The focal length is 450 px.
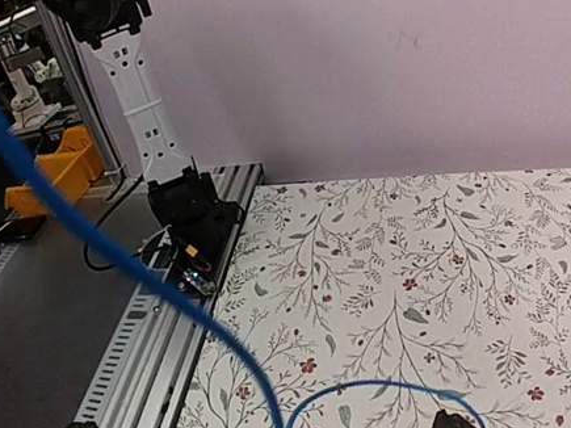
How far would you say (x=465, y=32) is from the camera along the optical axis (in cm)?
60.7

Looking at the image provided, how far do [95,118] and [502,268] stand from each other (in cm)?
74.6

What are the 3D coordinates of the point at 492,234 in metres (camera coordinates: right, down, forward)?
(0.286, 0.027, 0.572)

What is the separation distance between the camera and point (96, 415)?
0.46 meters

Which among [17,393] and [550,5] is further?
[550,5]

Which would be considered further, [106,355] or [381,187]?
[381,187]

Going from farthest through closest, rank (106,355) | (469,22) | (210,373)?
(469,22)
(106,355)
(210,373)

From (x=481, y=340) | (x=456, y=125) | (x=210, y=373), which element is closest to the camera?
(x=481, y=340)

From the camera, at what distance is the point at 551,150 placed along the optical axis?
2.292 ft

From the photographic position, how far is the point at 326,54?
67.5cm

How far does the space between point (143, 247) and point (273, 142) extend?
0.965 feet

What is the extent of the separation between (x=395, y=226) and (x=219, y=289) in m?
0.26

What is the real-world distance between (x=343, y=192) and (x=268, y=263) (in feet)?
0.59

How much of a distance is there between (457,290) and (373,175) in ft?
1.11

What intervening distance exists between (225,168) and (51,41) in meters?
0.41

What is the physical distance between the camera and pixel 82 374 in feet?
1.67

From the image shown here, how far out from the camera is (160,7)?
658 millimetres

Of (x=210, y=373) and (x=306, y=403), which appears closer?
(x=306, y=403)

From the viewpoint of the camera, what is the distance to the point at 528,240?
1.798 feet

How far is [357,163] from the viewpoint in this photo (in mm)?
792

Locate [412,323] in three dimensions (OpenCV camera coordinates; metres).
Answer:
(0.147, 0.125, 0.492)

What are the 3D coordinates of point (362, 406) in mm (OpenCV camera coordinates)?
(81, 195, 423)

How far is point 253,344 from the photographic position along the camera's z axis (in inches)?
20.12
